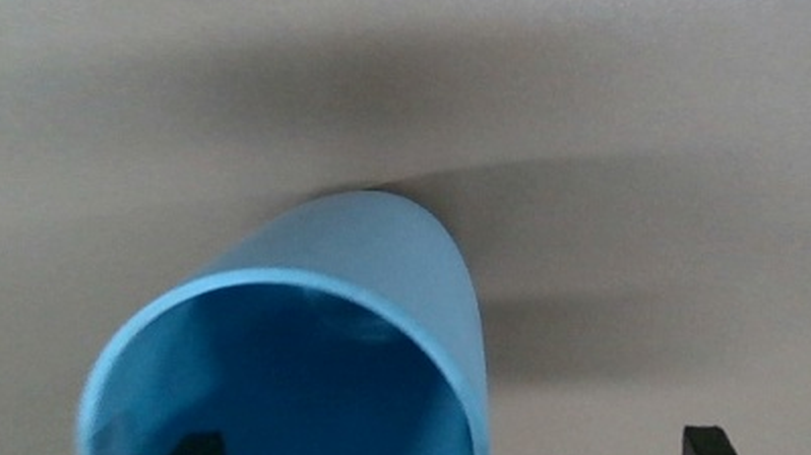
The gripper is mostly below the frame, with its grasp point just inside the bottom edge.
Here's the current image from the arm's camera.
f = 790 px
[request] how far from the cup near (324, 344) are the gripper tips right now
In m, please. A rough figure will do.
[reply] 0.09m.
